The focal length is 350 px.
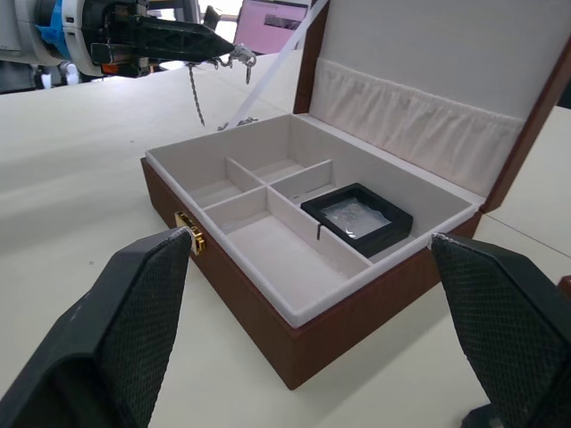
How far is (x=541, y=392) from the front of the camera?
2.45 inches

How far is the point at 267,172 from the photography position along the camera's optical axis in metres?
0.38

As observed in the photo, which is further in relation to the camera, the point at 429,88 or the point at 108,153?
the point at 108,153

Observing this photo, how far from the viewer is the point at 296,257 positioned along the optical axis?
0.887ft

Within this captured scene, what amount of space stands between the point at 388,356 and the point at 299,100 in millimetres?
277

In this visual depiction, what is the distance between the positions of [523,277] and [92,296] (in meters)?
0.08

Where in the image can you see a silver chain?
(194, 89)

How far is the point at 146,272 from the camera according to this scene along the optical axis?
0.07 metres

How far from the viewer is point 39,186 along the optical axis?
1.205 feet

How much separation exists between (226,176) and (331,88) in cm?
14.2

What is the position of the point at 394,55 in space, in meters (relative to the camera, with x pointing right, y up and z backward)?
(0.094, 0.137, -0.299)

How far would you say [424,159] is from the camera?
290mm

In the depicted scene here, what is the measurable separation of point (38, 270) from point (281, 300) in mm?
211

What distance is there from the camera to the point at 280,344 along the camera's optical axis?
18.5 cm

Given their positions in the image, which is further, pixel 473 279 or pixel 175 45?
pixel 175 45

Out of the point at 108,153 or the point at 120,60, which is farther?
the point at 108,153

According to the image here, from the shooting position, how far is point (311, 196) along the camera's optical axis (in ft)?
1.11

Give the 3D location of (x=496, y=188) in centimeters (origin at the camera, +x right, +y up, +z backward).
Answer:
(14.8, 1.8, -24.2)
